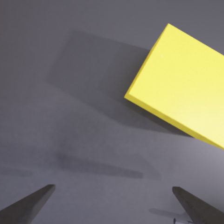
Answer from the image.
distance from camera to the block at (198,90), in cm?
I'd estimate 8.6 centimeters.
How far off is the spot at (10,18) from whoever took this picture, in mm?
Estimated at 129 millimeters.
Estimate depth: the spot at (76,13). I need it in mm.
About 128 millimeters from the camera.
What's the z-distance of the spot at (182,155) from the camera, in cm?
About 13.1 centimeters from the camera.
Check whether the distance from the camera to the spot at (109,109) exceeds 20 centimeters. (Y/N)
N
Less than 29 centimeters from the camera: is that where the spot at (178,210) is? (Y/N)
Y
